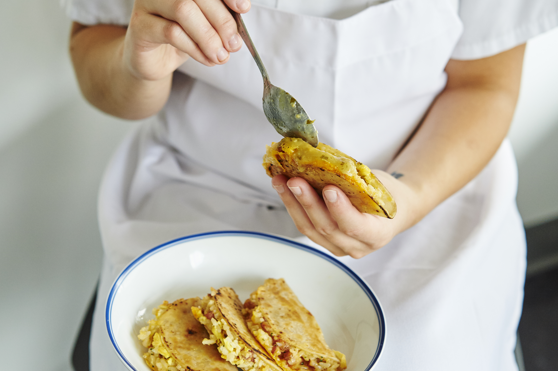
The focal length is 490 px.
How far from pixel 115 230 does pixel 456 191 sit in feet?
1.97

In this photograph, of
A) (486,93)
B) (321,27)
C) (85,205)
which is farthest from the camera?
(85,205)

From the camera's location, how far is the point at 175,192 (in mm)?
944

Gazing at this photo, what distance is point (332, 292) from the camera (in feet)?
2.39

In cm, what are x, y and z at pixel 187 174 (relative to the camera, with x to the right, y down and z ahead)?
(-18, -2, 97)

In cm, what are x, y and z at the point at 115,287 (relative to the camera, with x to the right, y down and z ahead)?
(-21, 13, 64)

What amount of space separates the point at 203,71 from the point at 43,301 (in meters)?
0.92

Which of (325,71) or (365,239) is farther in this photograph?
(325,71)

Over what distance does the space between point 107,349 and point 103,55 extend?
19.6 inches

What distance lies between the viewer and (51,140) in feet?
4.04

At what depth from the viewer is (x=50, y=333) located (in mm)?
1439

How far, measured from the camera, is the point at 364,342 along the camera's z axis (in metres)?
0.64

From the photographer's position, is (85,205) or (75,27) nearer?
(75,27)

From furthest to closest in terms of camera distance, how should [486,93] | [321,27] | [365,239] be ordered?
1. [486,93]
2. [321,27]
3. [365,239]

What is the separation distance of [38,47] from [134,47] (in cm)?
59

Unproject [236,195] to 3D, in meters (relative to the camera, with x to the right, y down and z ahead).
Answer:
(-0.08, 0.02, 0.94)

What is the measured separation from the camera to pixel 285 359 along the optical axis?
1.93ft

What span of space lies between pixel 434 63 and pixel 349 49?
0.17m

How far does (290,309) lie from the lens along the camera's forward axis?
0.66m

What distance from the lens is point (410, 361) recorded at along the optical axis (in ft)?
2.17

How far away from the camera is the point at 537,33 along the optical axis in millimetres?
895

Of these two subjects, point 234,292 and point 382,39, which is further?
point 382,39

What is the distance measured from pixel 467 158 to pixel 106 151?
938 millimetres
